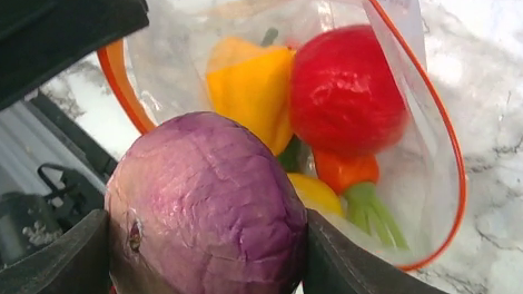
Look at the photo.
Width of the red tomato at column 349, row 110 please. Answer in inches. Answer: 2.3 in
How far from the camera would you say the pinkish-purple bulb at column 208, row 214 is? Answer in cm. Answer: 11.3 cm
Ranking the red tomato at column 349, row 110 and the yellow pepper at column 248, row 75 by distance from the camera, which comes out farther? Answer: the yellow pepper
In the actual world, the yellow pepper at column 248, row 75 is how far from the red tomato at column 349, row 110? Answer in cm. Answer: 8.2 cm
